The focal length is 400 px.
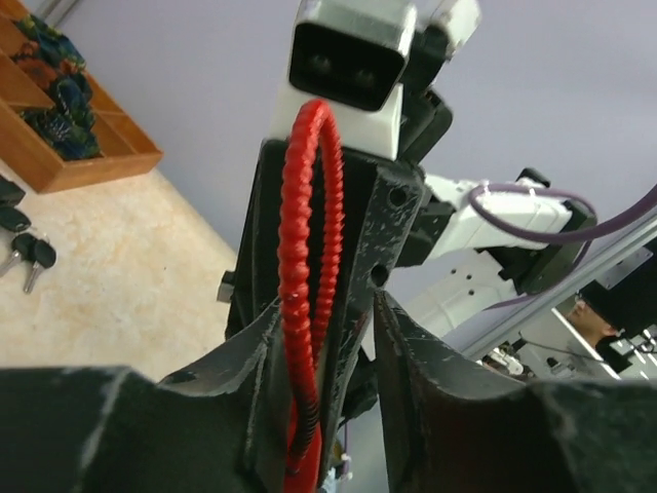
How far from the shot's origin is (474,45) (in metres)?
0.706

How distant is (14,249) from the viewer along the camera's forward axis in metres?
0.372

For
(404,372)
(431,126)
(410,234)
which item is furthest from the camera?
(410,234)

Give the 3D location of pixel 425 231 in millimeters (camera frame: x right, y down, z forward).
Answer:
(71, -12, 309)

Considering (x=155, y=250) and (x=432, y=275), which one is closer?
(x=155, y=250)

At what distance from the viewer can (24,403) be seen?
0.034m

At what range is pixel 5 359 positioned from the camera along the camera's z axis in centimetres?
30.5

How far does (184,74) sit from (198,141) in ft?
0.408

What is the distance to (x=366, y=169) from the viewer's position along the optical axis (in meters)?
0.160

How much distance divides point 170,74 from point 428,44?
74.1cm

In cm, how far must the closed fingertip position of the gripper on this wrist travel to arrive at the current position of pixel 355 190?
4.4

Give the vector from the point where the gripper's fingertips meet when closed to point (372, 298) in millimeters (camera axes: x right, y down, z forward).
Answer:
(15, 2, 17)

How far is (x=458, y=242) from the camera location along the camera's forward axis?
35.5cm

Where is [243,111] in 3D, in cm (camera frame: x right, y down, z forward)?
(-17.2, -25.9, 76.2)

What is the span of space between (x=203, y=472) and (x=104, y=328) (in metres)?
0.413

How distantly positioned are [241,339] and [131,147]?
1.992 feet

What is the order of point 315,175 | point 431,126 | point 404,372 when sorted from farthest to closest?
point 431,126, point 315,175, point 404,372

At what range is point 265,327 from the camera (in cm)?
10.5

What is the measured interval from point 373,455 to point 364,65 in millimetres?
664

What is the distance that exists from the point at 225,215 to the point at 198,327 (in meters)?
0.330

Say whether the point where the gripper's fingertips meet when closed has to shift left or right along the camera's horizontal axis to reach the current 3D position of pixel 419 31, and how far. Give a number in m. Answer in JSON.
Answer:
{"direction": "right", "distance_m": 0.031}

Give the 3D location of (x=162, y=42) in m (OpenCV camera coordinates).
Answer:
(-0.319, -0.381, 0.740)

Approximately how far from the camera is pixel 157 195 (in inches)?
26.52

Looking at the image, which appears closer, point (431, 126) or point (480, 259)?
point (431, 126)

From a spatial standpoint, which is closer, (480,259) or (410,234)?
(410,234)

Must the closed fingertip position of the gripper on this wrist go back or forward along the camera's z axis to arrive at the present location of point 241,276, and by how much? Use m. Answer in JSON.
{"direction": "forward", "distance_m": 0.055}

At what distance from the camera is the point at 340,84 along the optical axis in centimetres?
15.9
